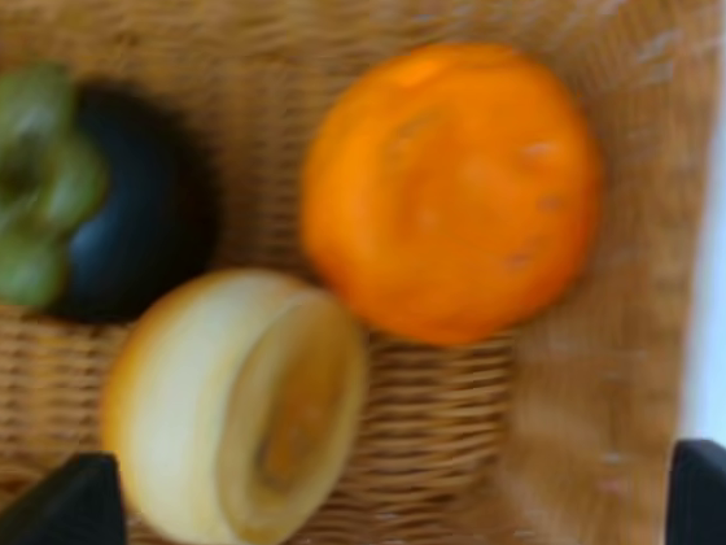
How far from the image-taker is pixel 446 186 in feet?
0.694

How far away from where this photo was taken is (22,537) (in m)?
0.092

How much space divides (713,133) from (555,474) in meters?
0.104

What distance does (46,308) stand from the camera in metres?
0.228

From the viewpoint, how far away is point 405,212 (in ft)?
0.695

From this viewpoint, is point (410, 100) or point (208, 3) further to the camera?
point (208, 3)

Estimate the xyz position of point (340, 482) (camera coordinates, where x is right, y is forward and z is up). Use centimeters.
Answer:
(-0.7, 26.0, -6.9)

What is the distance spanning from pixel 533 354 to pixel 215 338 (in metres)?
0.107

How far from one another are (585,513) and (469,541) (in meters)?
0.041

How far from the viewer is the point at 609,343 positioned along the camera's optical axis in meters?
0.220

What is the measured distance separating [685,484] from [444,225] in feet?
0.366

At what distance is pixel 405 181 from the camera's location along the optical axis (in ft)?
0.696

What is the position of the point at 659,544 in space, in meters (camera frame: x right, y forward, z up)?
(0.072, 0.192, -0.066)

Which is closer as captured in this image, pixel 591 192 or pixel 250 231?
pixel 591 192

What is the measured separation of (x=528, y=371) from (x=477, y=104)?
9.0cm

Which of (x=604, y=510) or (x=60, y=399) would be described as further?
(x=60, y=399)

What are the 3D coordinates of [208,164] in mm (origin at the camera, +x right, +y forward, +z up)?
(-53, 272, 37)

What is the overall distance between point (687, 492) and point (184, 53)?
220mm

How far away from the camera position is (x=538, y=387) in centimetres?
24.9

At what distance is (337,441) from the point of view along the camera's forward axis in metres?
0.237

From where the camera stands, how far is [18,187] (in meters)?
0.222
